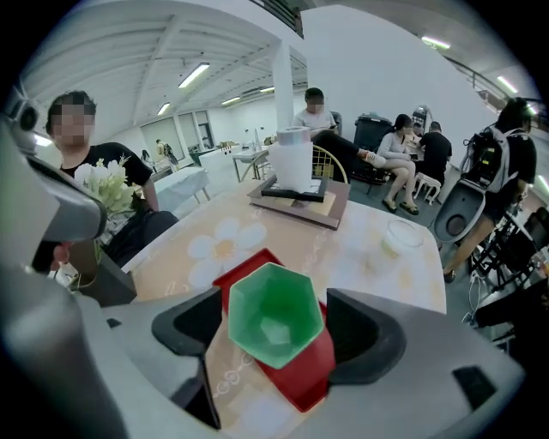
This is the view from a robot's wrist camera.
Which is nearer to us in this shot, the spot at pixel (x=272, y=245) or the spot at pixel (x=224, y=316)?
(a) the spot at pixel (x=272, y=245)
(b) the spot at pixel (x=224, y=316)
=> b
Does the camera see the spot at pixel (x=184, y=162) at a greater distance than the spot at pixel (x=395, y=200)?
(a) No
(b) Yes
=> b
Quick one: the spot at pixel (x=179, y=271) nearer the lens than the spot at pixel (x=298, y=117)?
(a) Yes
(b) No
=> a
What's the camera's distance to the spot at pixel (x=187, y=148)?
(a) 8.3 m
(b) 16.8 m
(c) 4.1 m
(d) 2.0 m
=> c
